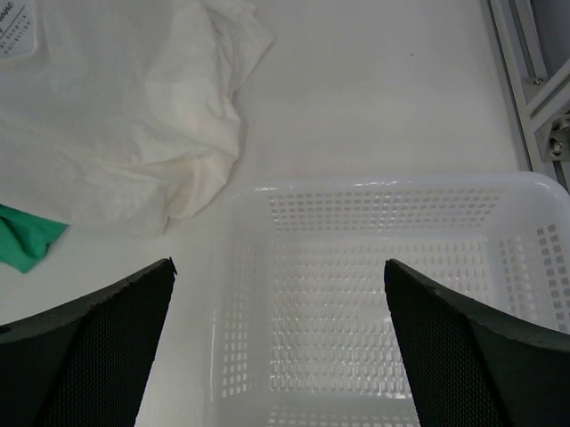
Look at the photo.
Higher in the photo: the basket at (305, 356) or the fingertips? the fingertips
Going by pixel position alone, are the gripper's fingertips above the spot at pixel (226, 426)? yes
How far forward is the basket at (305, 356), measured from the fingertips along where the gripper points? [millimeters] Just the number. 56
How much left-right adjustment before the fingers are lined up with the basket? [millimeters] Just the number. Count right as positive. +28
